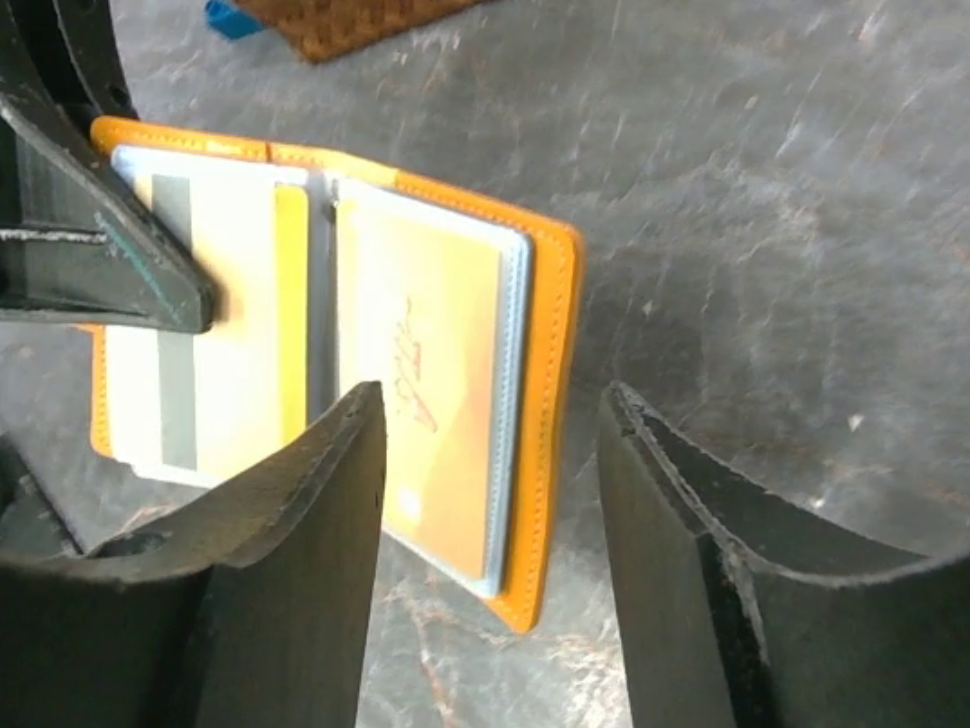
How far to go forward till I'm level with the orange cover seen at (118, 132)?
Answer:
92 mm
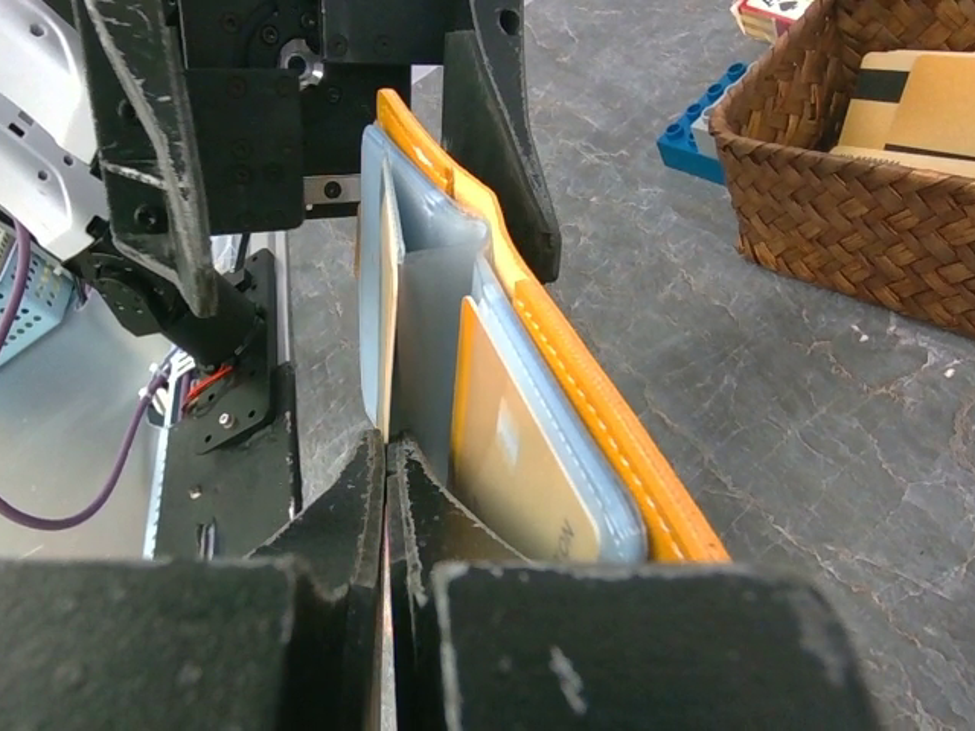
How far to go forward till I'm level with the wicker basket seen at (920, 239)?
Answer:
96 mm
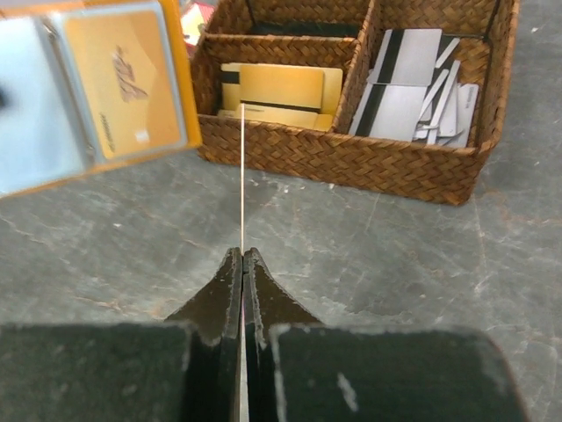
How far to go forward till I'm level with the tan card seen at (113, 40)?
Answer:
145 mm
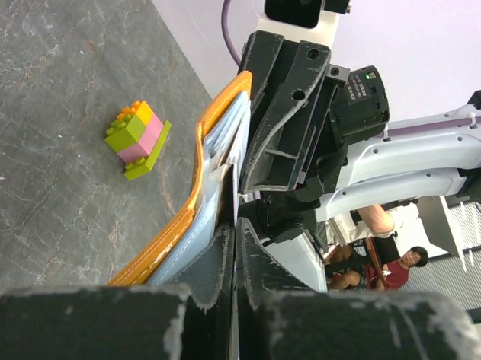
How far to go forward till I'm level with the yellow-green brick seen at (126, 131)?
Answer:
177 mm
